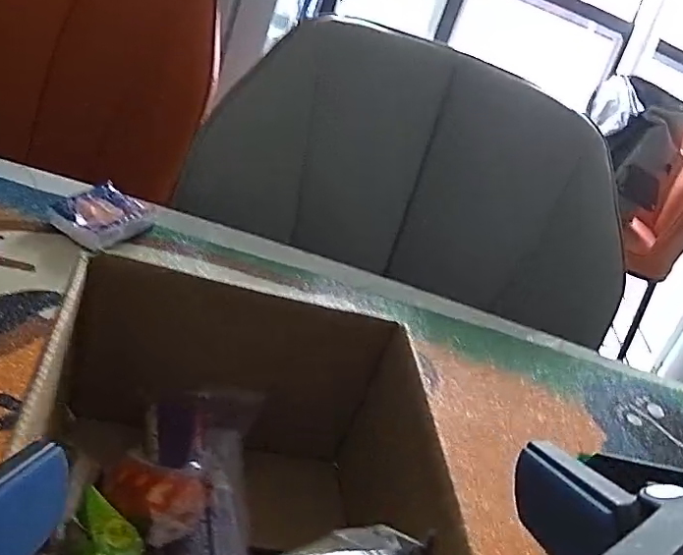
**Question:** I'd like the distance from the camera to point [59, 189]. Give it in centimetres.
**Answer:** Somewhere near 55.0cm.

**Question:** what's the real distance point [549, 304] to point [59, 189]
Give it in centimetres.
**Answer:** It's about 49.8cm.

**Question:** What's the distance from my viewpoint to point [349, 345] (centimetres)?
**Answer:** It's roughly 35.1cm from the lens.

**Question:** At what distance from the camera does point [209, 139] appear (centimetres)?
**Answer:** Its depth is about 68.5cm.

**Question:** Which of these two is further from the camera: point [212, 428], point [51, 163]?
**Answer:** Point [51, 163] is farther.

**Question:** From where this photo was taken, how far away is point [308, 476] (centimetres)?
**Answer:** The camera is 36.9cm from point [308, 476].

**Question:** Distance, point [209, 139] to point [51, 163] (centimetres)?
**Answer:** Approximately 30.9cm.

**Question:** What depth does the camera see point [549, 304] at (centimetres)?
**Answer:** Approximately 75.3cm.

